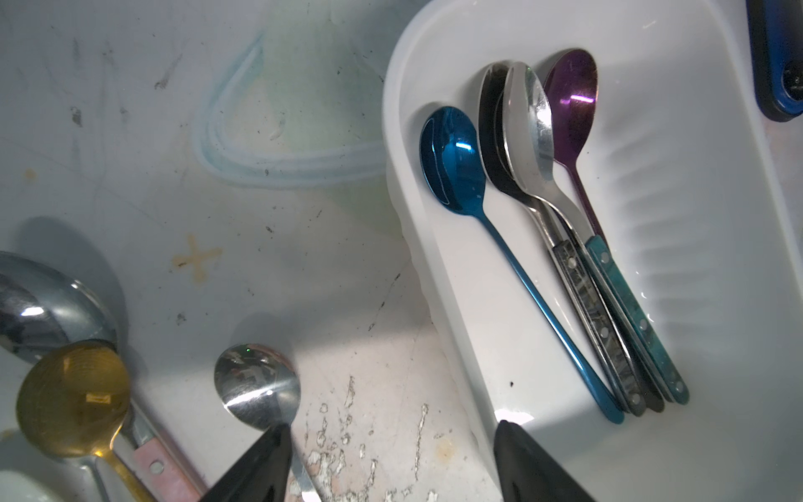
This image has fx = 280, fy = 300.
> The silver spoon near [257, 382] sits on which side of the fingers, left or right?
left
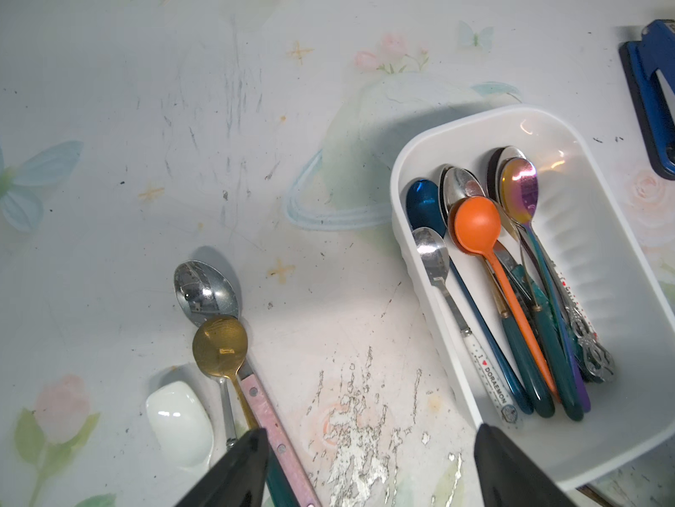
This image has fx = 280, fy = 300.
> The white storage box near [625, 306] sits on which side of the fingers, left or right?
right
